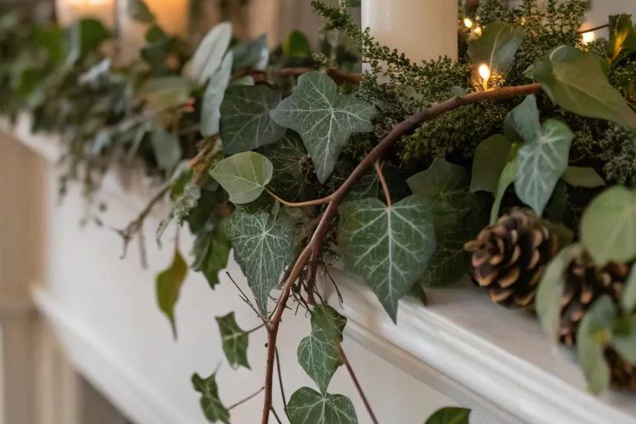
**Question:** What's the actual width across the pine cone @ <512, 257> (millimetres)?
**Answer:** Around 59mm.

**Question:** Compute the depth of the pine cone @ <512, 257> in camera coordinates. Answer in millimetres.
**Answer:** Around 1040mm.

